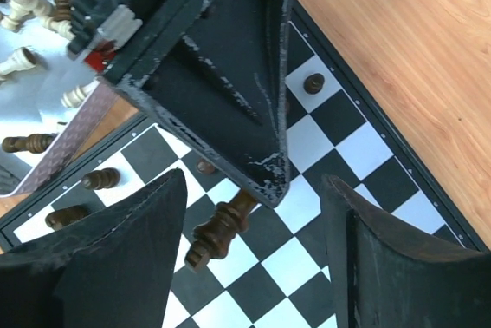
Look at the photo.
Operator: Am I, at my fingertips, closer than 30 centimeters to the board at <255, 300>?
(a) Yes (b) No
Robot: a
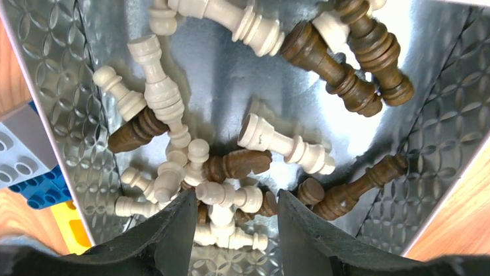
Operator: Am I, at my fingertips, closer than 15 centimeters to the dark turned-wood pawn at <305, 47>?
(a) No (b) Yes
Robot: b
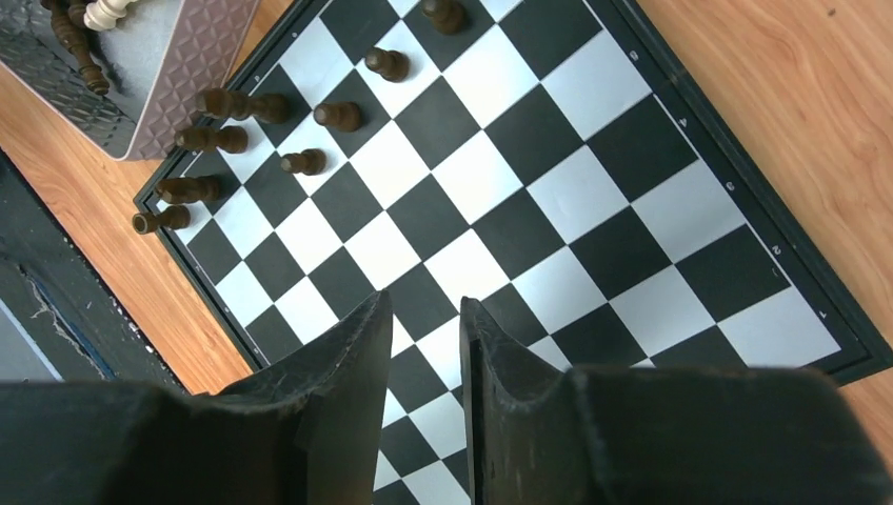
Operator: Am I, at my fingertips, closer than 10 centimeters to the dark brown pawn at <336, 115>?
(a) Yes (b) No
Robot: b
